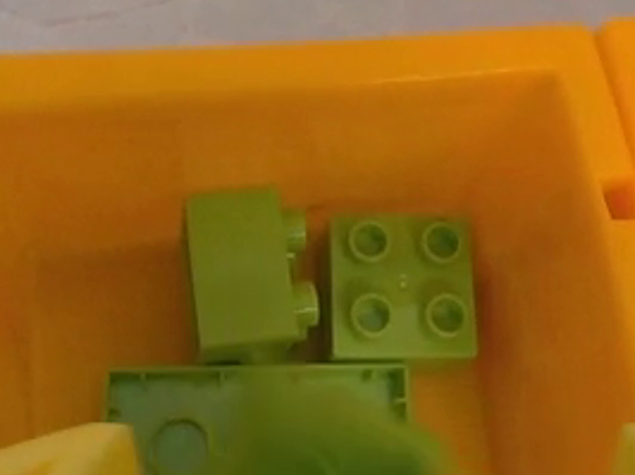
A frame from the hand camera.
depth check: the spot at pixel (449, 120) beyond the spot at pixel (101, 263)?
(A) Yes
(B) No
(B) No
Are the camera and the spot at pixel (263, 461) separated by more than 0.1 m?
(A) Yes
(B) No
(A) Yes
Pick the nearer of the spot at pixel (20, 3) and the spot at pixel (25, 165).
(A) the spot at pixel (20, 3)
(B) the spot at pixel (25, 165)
(B) the spot at pixel (25, 165)
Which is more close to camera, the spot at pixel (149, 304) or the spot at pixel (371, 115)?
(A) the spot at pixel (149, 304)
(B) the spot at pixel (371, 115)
(B) the spot at pixel (371, 115)
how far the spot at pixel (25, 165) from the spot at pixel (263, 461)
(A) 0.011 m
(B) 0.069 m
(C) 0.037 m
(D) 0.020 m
(B) 0.069 m
